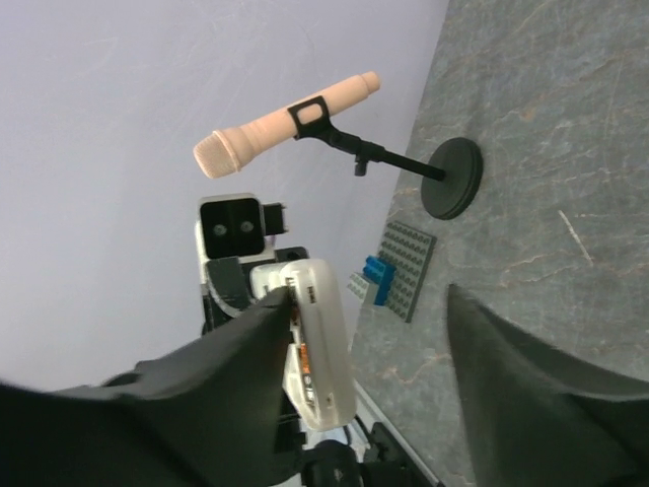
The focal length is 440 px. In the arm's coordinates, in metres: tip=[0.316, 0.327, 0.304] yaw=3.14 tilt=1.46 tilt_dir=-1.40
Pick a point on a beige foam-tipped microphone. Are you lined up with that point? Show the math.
Beige foam-tipped microphone: pixel (226, 151)
Where the gripper would land, going straight down: (367, 295)
Error right in the image ≈ -0.265 m
Error up in the image ≈ 0.245 m
Image right, in the arm's axes = (cos(yaw), sin(yaw)) = (cos(3.14), sin(3.14)) = (-1.000, 0.002)
Image up, in the arm's axes = (-sin(yaw), cos(yaw)) = (-0.002, -1.000)
Move = error right × image right + error up × image up = -0.265 × (-1.000, 0.002) + 0.245 × (-0.002, -1.000) = (0.265, -0.246) m
New position = tip + move = (0.316, 0.327) + (0.265, -0.246) = (0.581, 0.081) m
Length of the move = √(0.265² + (-0.246)²) = 0.362 m
Lined up (within 0.02 m)? 0.362 ≥ 0.02, so no
